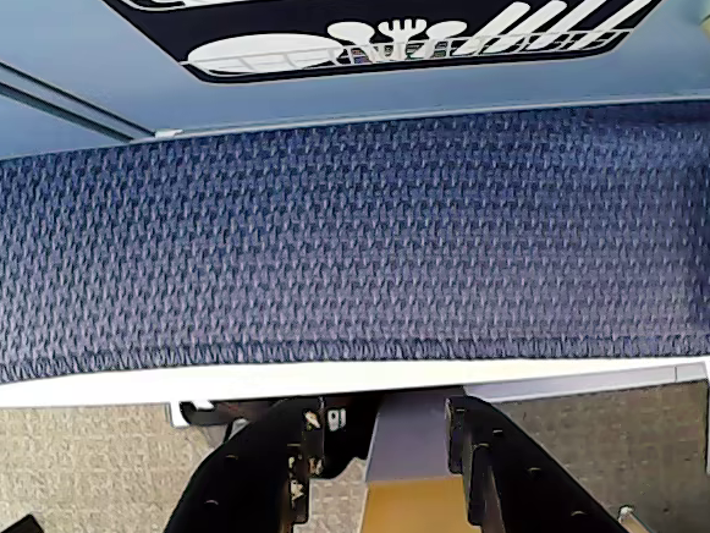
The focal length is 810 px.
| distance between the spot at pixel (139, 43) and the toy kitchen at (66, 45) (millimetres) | 24 |
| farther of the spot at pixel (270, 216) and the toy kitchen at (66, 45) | spot at pixel (270, 216) |
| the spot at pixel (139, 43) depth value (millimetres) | 254 |
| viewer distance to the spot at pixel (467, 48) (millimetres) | 278 |
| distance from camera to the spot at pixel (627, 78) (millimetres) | 330 |
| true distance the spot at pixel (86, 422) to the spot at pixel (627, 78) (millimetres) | 644 |
